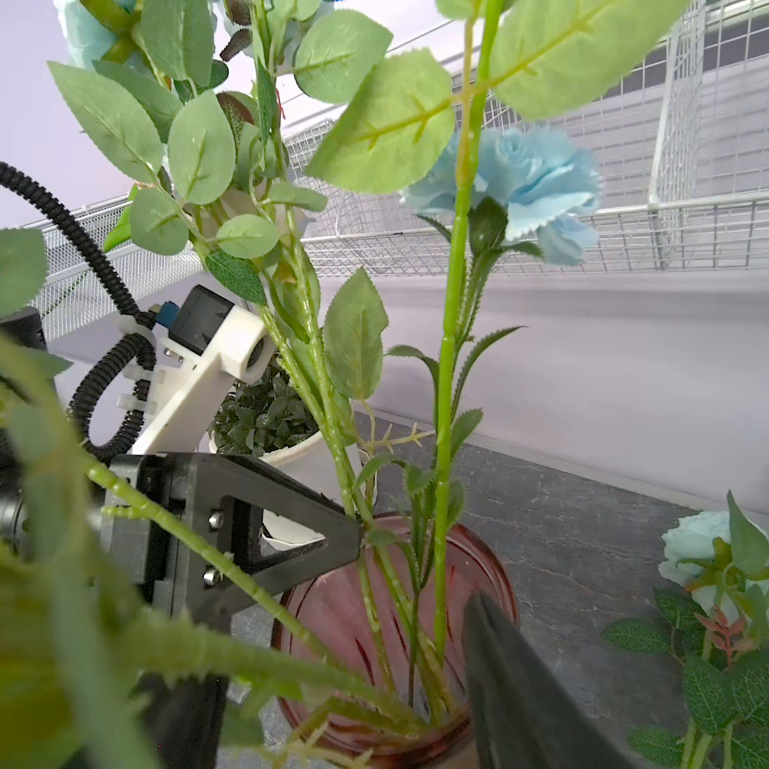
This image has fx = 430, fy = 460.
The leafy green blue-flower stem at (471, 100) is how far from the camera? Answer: 12.3 centimetres
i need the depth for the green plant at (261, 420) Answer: 43.9 centimetres
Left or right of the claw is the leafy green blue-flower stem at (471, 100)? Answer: right
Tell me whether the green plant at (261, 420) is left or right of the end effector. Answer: left
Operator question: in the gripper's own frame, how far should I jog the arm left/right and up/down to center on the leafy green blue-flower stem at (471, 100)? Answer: right: 3.5 centimetres / up: 9.9 centimetres
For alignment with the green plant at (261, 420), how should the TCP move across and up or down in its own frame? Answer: left: 8.5 centimetres / down: 14.6 centimetres
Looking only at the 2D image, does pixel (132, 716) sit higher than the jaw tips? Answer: no
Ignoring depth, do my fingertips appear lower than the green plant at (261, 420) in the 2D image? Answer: yes
